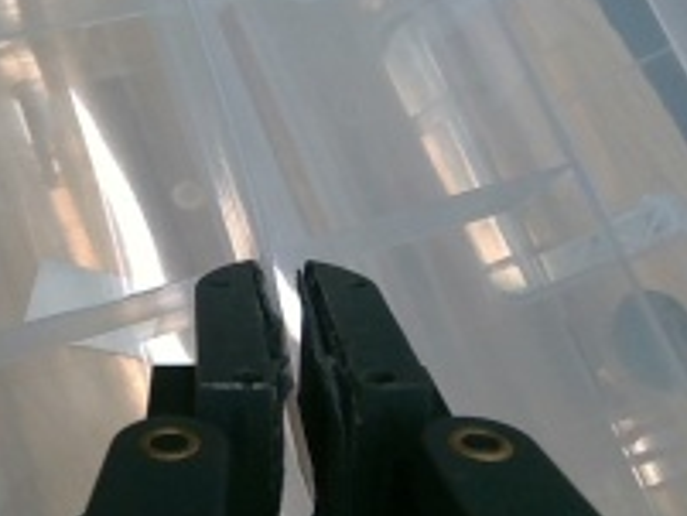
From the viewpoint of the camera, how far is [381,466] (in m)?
0.078

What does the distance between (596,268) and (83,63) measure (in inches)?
9.62

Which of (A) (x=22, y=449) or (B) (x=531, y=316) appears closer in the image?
(A) (x=22, y=449)

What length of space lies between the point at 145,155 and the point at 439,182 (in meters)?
0.130

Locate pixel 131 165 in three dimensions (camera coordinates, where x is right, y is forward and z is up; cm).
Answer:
(-9.3, 31.7, 4.1)

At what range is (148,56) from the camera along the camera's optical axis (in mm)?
335

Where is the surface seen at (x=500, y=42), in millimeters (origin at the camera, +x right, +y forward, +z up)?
(73, 377, 103)

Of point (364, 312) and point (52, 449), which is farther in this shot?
point (52, 449)

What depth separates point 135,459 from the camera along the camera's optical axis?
66mm

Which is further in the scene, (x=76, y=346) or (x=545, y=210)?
(x=545, y=210)

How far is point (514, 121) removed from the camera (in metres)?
0.362

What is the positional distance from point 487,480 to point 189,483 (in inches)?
1.04

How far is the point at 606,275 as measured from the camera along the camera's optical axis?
0.343 meters

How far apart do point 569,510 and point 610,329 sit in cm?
28.1

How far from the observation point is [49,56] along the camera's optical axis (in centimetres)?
32.4

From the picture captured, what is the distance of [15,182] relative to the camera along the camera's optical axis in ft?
0.975

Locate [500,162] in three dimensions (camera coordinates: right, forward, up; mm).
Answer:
(68, 351, 43)

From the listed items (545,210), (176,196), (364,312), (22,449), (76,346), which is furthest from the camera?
(545,210)

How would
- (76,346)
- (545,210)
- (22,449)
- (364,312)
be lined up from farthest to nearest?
1. (545,210)
2. (76,346)
3. (22,449)
4. (364,312)

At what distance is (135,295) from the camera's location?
29.1cm

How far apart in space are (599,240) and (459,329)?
0.267 feet

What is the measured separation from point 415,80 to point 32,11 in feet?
0.593

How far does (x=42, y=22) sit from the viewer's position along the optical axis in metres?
0.329
